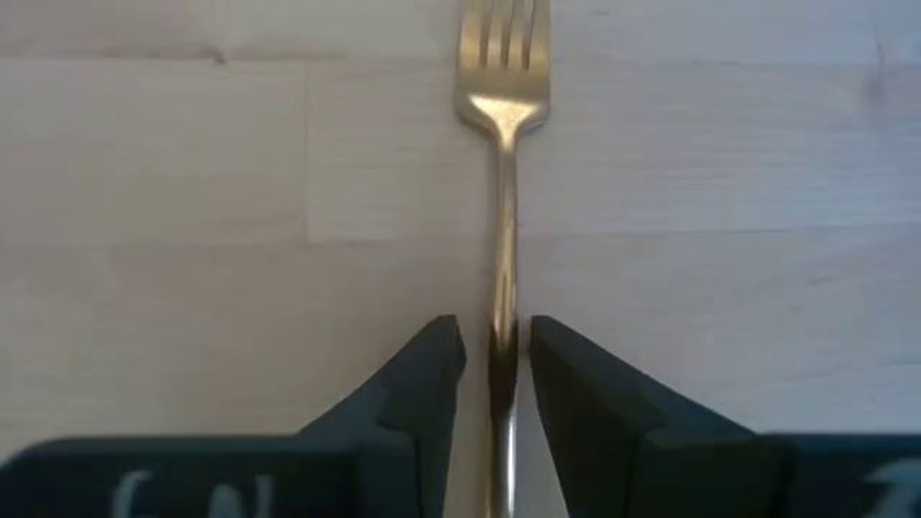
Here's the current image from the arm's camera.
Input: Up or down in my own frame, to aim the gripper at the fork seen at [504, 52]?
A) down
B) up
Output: B
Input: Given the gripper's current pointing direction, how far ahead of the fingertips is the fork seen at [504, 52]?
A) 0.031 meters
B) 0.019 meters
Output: A
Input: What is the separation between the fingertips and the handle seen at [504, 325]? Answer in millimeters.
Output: 4 millimeters
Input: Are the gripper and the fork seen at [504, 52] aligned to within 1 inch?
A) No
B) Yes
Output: A
